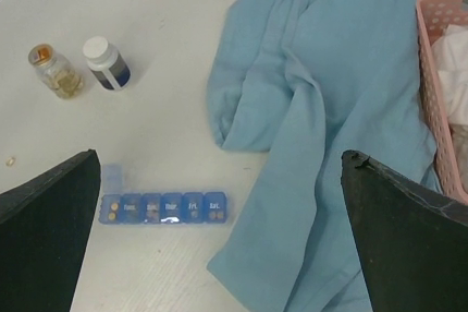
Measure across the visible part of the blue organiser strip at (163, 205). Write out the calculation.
Actual span ≈ 3.8 cm
Edges: (163, 193), (163, 223)
Apparent span = 223 - 193 = 30 px
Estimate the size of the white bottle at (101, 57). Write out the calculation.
Actual span ≈ 9.1 cm
Edges: (89, 40), (123, 87)
Apparent span = √((123 - 89)² + (87 - 40)²) = 58 px
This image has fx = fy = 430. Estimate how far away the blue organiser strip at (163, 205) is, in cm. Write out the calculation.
Distance = focal length × actual span / apparent span = 430 × 3.8 / 30 = 54.5 cm
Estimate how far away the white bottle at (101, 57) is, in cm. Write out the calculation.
Distance = focal length × actual span / apparent span = 430 × 9.1 / 58 = 67.5 cm
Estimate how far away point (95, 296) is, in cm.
53.7
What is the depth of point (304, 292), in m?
0.477
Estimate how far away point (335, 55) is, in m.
0.627
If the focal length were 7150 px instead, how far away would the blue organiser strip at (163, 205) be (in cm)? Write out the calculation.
Distance = focal length × actual span / apparent span = 7150 × 3.8 / 30 = 905.7 cm
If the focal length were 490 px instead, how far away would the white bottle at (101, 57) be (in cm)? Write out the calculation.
Distance = focal length × actual span / apparent span = 490 × 9.1 / 58 = 76.9 cm
